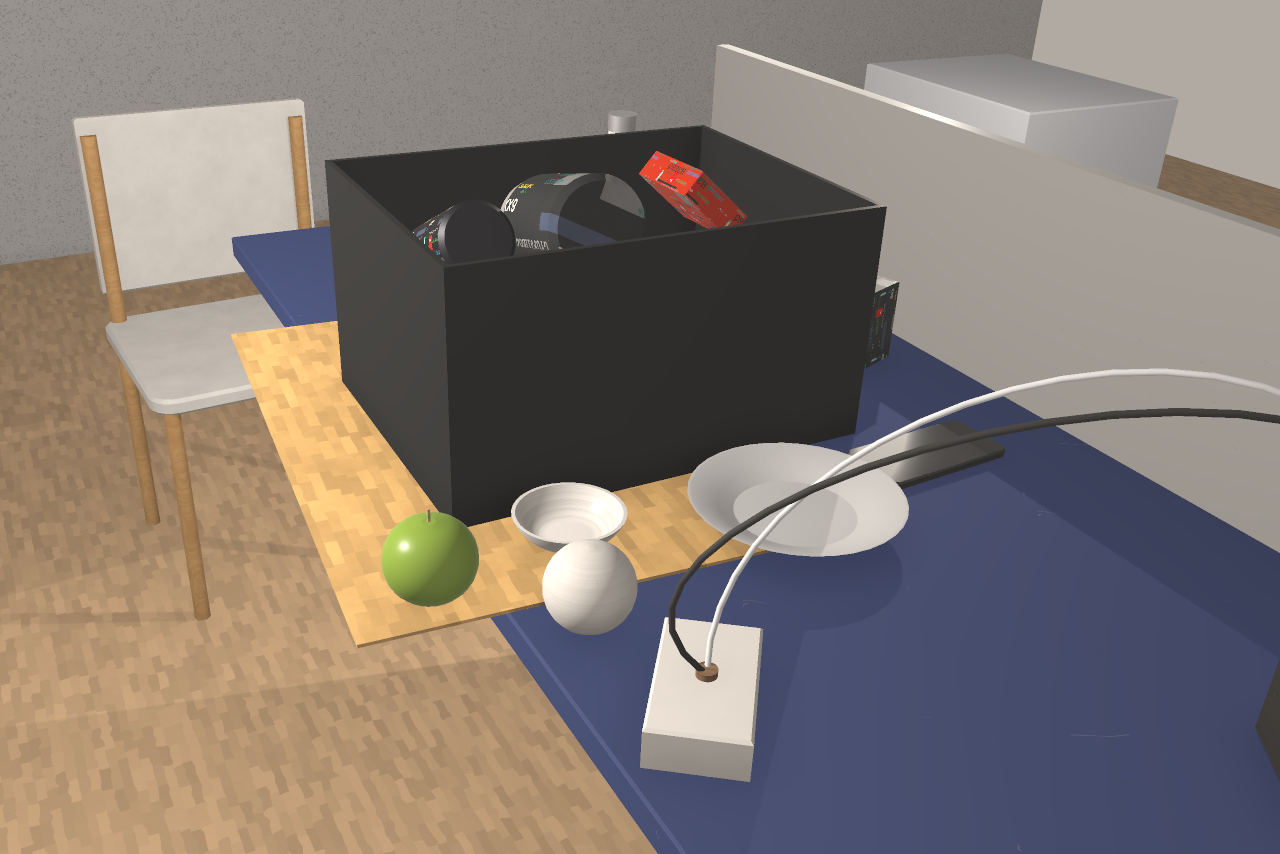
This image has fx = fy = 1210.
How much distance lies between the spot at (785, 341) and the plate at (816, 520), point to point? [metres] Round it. 0.16
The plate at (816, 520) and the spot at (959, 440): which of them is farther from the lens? plate at (816, 520)
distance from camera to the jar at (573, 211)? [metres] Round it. 0.97
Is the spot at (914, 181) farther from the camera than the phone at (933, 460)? yep
